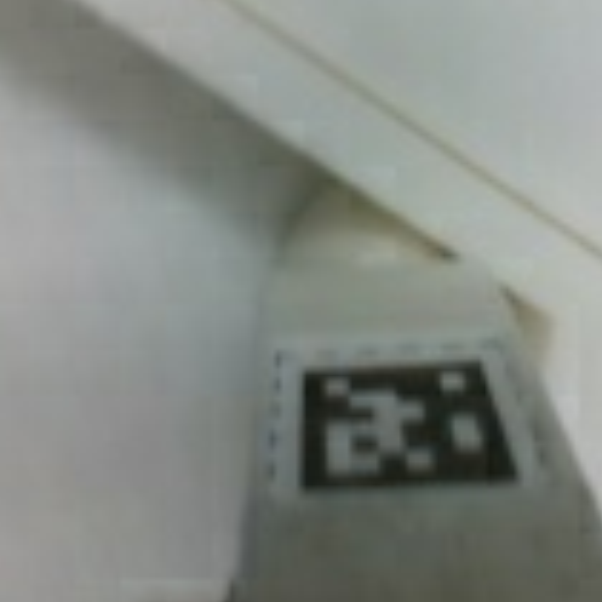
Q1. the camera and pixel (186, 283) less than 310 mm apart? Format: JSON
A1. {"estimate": true}

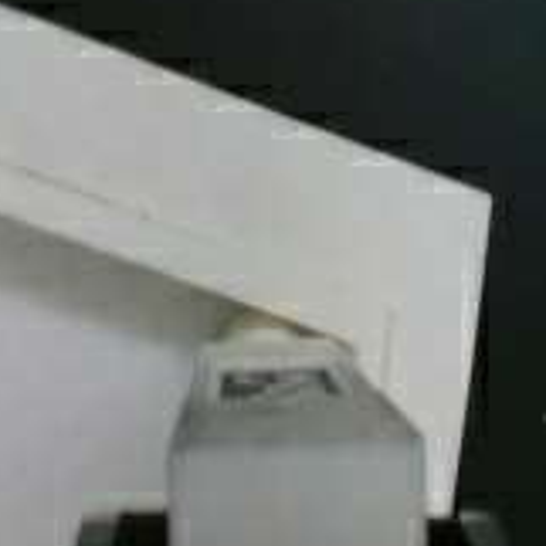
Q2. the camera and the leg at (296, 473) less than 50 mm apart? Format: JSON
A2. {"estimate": false}

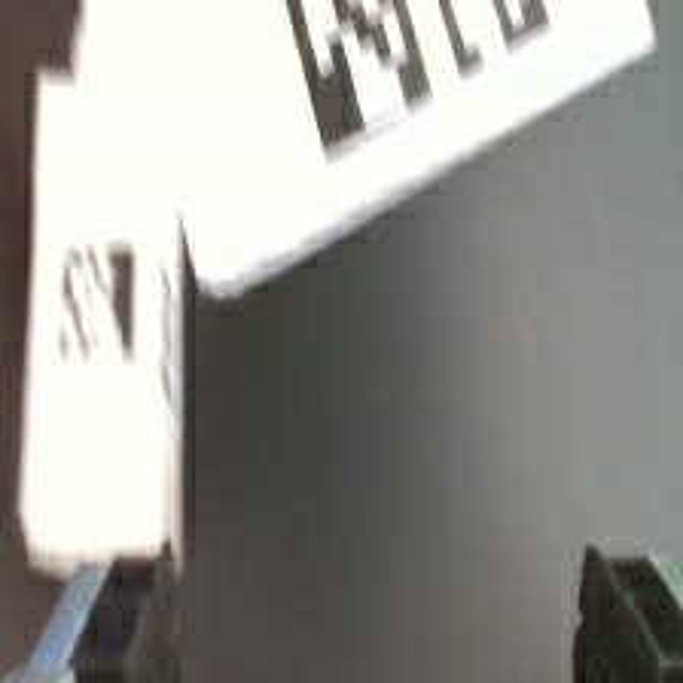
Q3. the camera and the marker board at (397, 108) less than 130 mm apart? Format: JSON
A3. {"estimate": false}

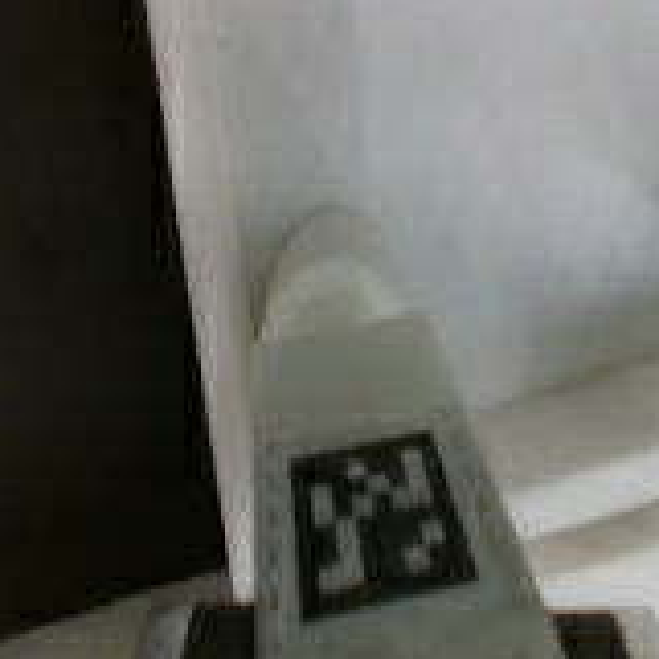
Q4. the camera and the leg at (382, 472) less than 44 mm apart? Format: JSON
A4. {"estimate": false}

